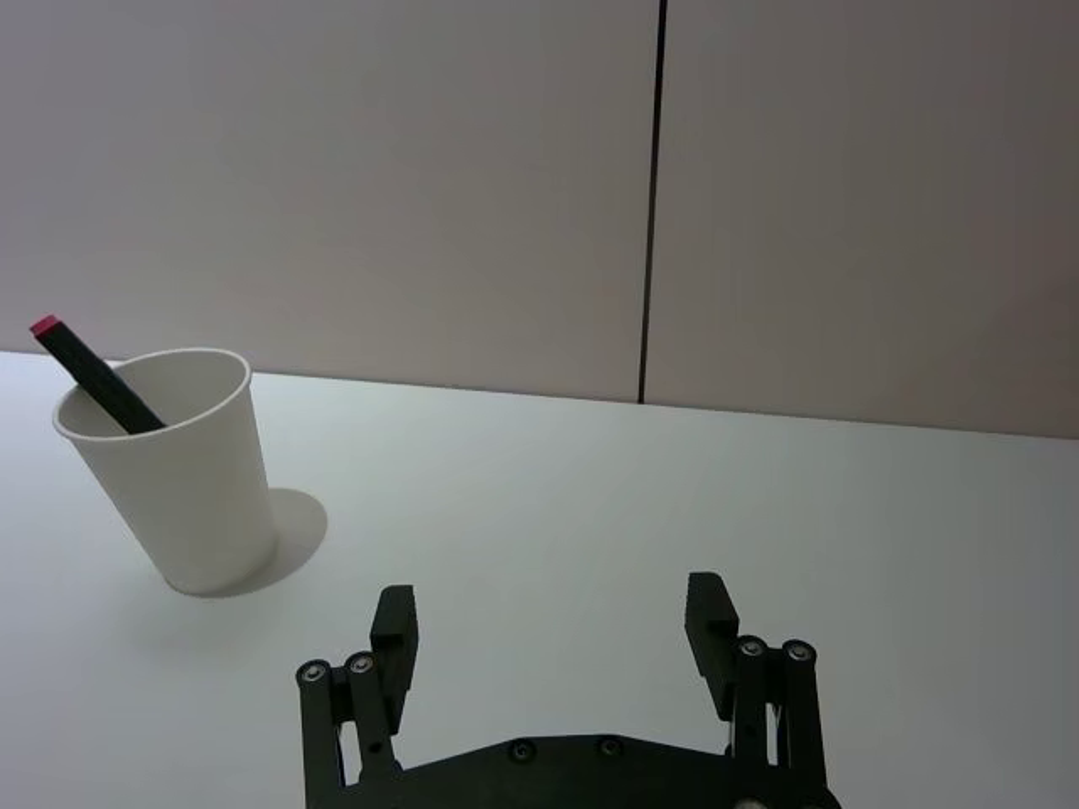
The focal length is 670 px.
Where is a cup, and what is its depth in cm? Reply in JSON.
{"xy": [186, 484], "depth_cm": 31.6}
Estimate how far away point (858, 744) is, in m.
0.287
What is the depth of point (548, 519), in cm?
40.8
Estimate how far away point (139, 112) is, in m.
0.460
